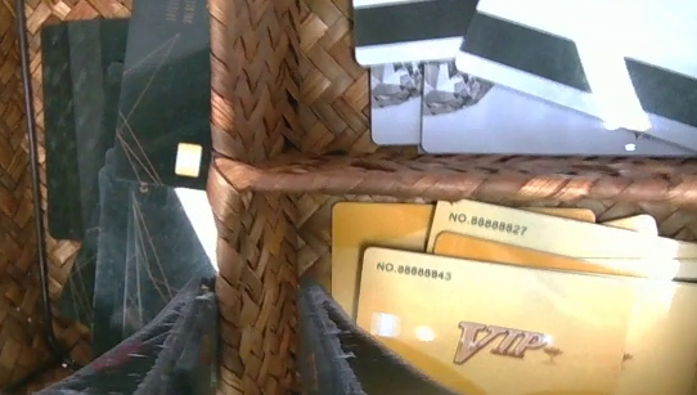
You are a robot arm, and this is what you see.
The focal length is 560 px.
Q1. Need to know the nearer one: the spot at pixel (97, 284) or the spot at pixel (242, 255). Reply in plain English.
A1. Of the two, the spot at pixel (97, 284) and the spot at pixel (242, 255), the one nearest the camera is the spot at pixel (242, 255).

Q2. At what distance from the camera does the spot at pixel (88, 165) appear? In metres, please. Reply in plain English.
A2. The camera sees the spot at pixel (88, 165) at a depth of 0.208 meters.

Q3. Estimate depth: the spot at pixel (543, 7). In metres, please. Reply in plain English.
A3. The spot at pixel (543, 7) sits 0.179 meters from the camera.

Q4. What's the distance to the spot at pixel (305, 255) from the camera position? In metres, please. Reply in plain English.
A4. In camera coordinates, the spot at pixel (305, 255) has a depth of 0.203 meters.

